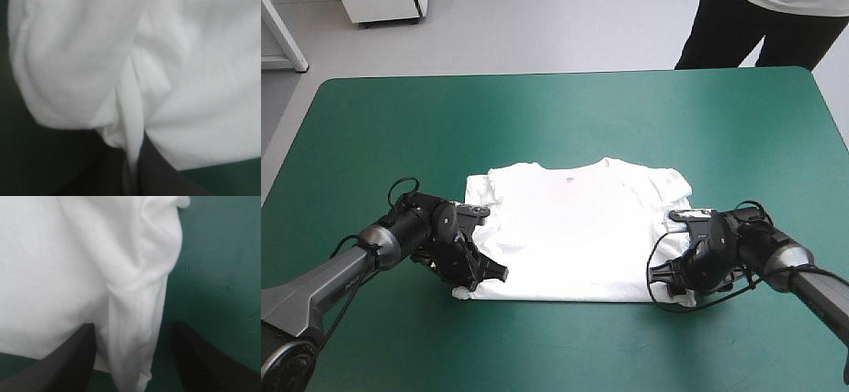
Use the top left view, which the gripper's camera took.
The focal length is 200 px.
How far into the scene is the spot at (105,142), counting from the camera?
8.6cm
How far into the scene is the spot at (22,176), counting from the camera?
11.0cm
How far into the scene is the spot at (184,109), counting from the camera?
9.7cm
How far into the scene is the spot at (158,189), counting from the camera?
6.1cm
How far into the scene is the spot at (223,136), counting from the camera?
10.3cm
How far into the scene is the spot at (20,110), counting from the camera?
9.6cm
